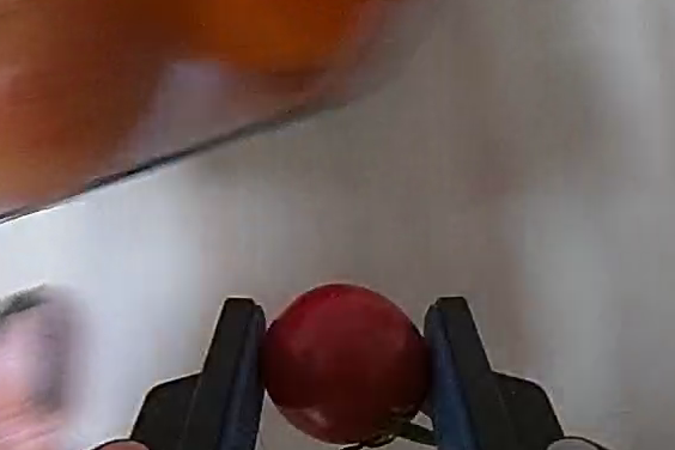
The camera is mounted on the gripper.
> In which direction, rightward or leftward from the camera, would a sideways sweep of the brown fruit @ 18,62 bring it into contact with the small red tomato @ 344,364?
Rightward
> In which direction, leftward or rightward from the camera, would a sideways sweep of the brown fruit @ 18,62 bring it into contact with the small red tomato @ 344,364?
Rightward
